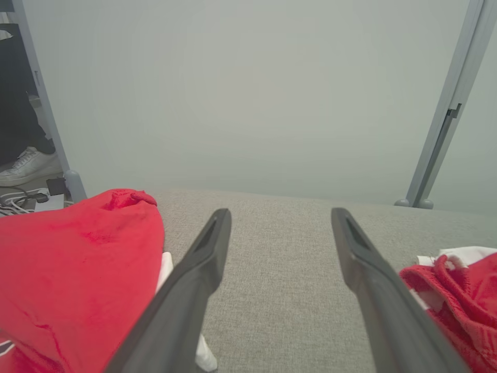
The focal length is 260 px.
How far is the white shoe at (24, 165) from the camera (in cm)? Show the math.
Actual size ~ 13.3 cm
Endpoints: (21, 154), (29, 181)
Size in the image = sqrt((29 - 21)**2 + (181 - 154)**2) = 28 px
Distance from the camera = focal length * actual size / size in the image = 260 * 13.3 / 28 = 123.5 cm
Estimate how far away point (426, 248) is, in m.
0.302
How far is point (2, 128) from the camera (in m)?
1.046
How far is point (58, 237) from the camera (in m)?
0.216
